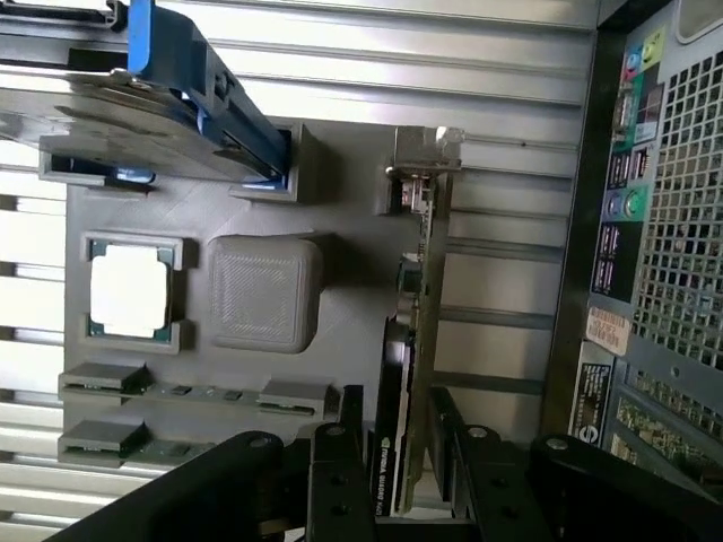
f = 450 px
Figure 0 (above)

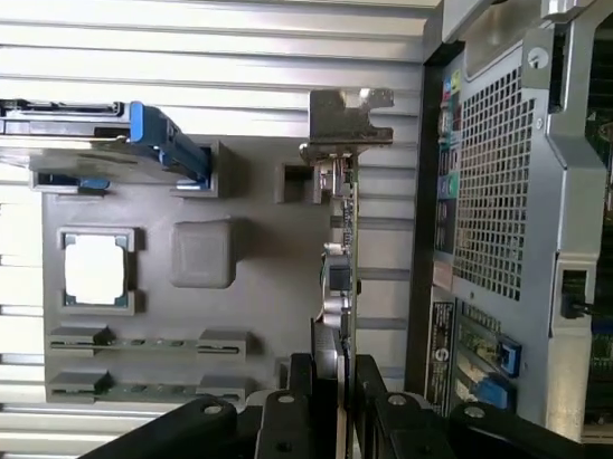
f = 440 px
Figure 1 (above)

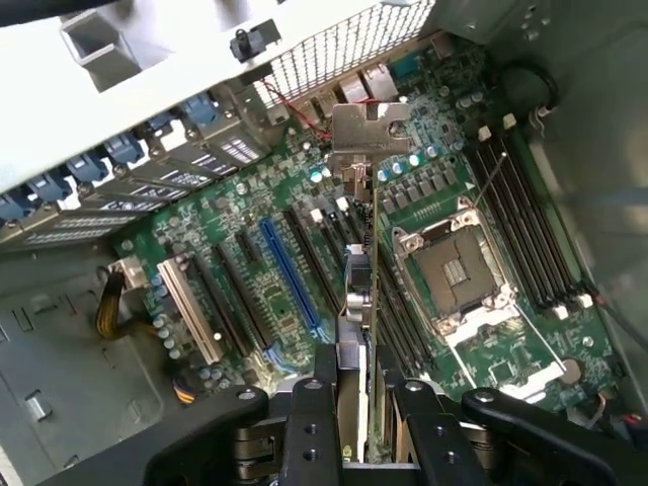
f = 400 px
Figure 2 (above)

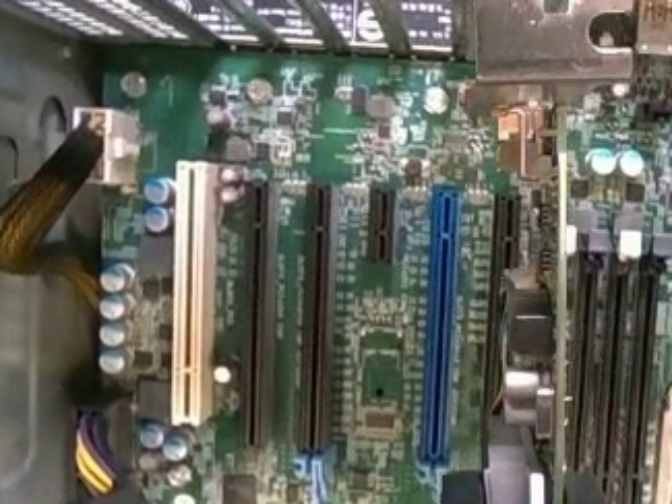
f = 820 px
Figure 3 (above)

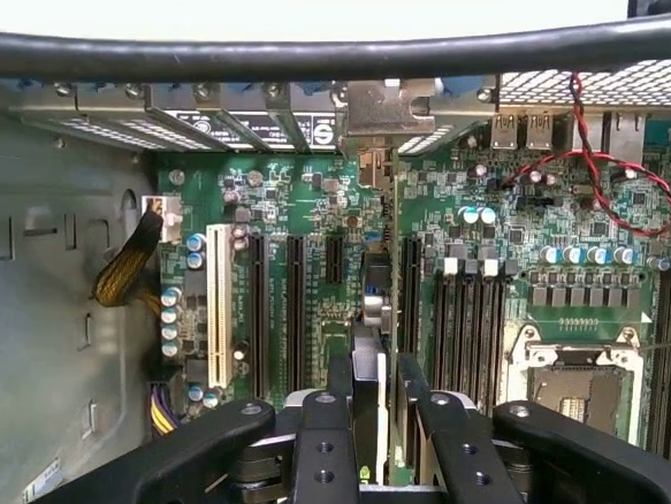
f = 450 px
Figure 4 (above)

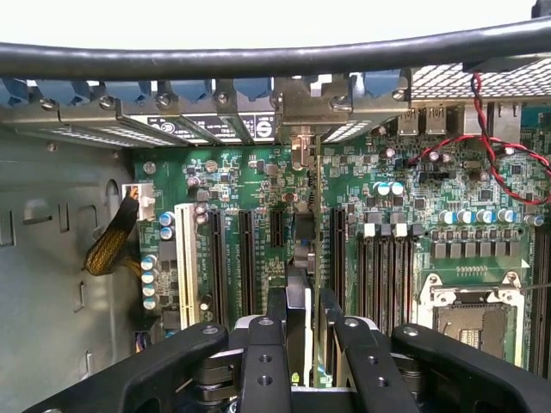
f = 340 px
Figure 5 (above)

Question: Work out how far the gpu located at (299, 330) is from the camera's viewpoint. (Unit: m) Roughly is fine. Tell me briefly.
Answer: The camera is 0.13 meters from the gpu located at (299, 330).

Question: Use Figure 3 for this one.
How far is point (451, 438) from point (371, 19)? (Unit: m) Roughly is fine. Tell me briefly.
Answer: Best guess: 0.14 meters.

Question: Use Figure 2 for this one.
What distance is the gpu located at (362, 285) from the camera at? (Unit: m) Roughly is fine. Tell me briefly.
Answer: About 0.15 meters from the camera.

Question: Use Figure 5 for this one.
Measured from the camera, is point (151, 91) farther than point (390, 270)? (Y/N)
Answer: N

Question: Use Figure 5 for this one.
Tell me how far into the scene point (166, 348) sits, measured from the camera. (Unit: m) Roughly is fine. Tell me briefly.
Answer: That's 0.09 meters.

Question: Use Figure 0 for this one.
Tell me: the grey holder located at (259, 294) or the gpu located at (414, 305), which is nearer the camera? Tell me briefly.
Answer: The grey holder.

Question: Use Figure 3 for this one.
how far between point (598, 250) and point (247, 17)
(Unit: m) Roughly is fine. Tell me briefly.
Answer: Close to 0.13 meters.

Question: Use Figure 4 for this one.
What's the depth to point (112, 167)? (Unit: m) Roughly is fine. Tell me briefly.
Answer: Somewhere near 0.21 meters.

